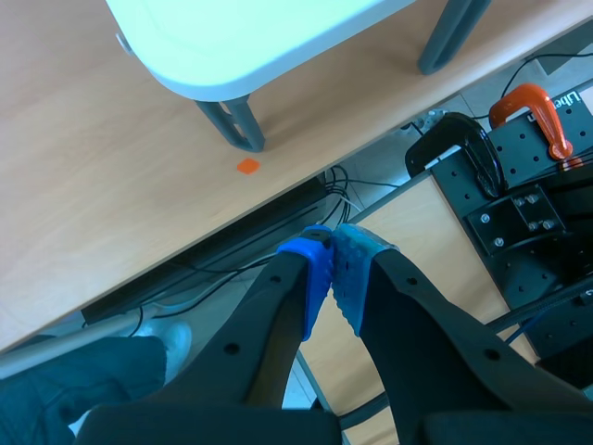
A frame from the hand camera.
- spatial distance pixel 314,362 to pixel 151,182 (m): 0.303
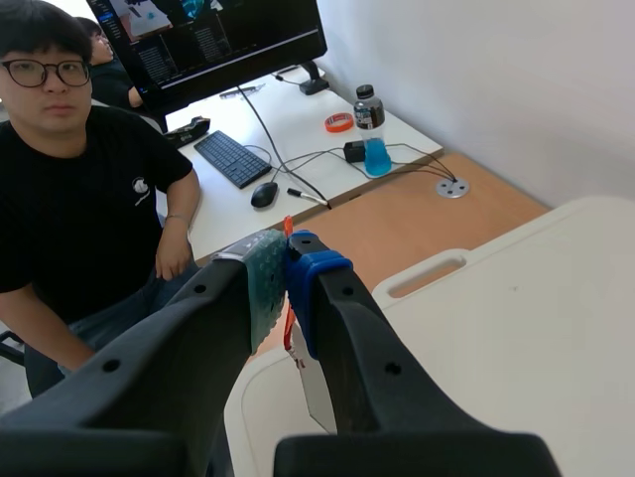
- spatial distance pixel 523,290 to pixel 411,224 (m): 0.445
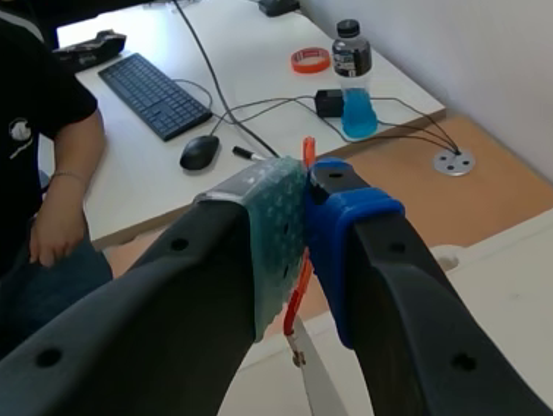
- spatial distance pixel 318,176 to pixel 32,385 (m): 0.069
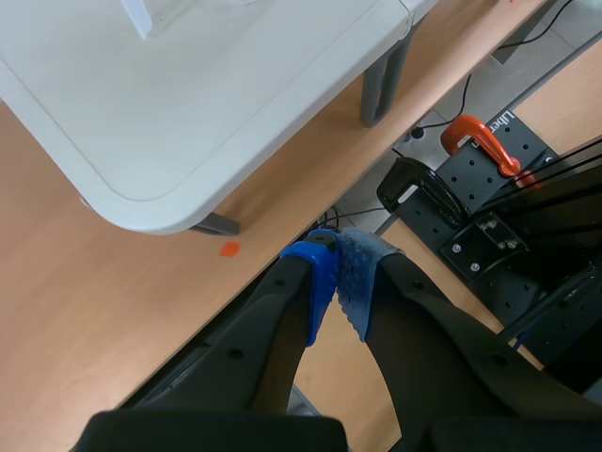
- spatial distance pixel 496,118 to pixel 468,204 (m): 0.118
